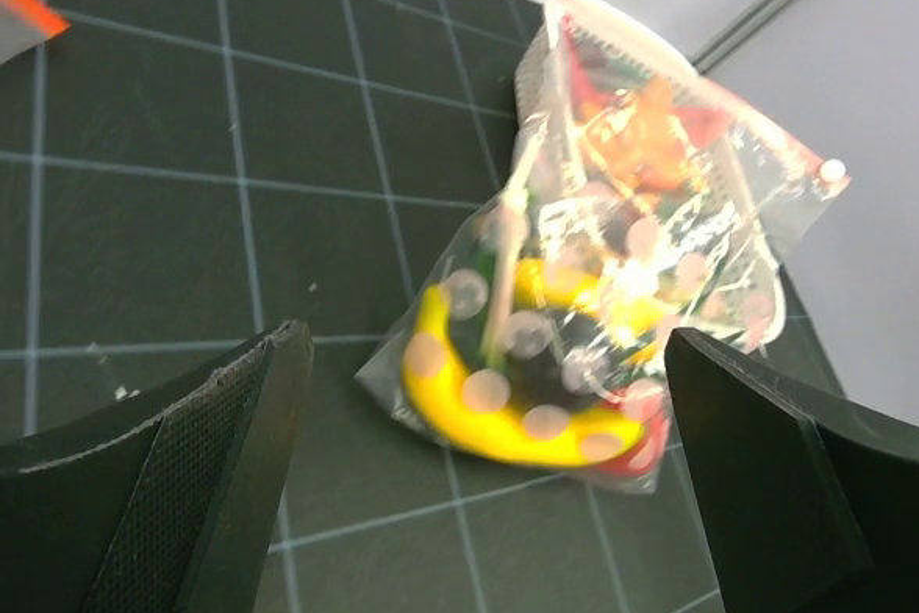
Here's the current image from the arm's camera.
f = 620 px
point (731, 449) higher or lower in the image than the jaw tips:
lower
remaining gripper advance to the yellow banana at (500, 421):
7.0 cm
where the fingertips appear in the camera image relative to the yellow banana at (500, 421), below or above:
above
